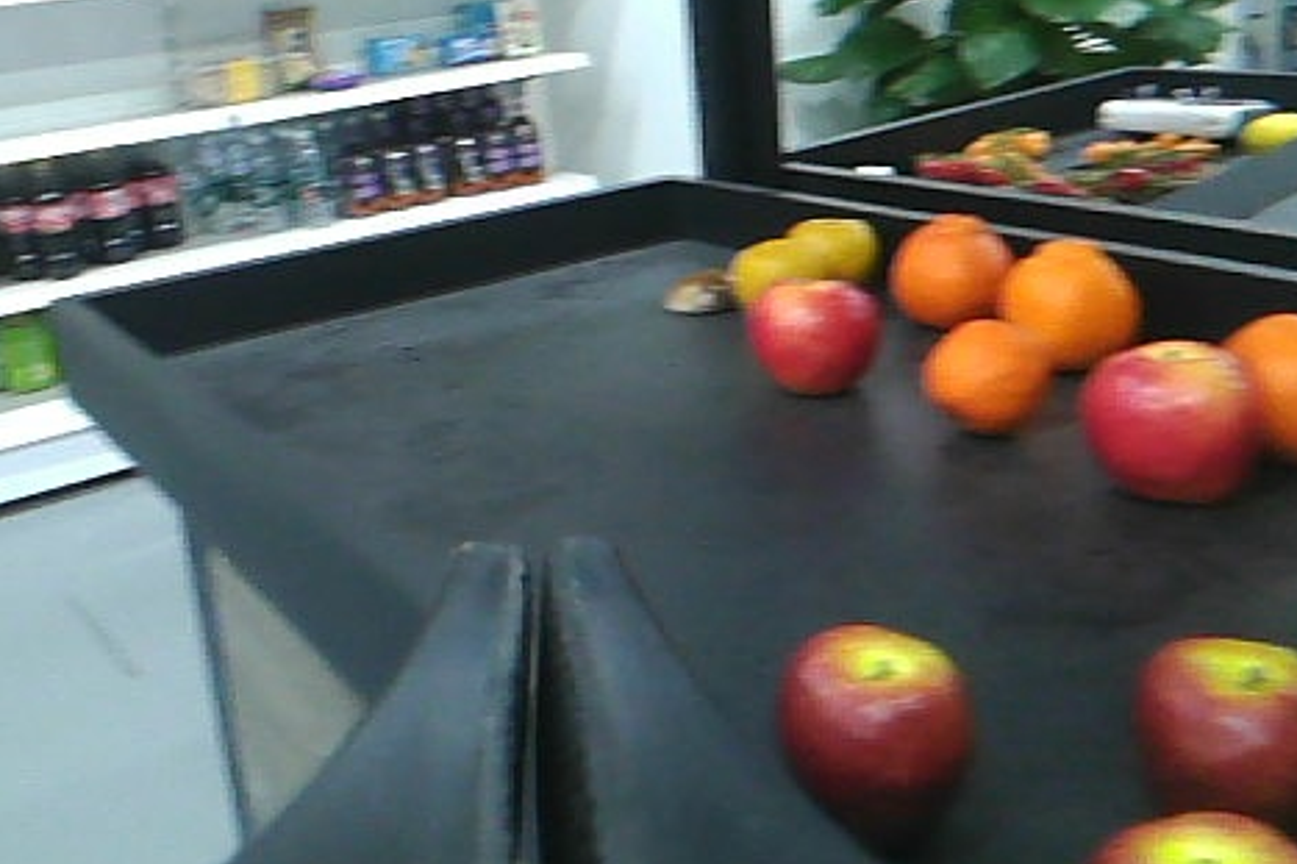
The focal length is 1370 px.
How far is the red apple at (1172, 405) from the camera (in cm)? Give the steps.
Real size ≈ 9.4 cm
Opposite edges: (1172, 340), (1172, 501)
Size in pixels = 501 − 340 = 161 px
Depth = focal length × real size / size in pixels = 1370 × 9.4 / 161 = 80.0 cm
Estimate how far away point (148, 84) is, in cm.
310.6
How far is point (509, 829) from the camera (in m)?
0.08
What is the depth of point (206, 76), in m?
3.01
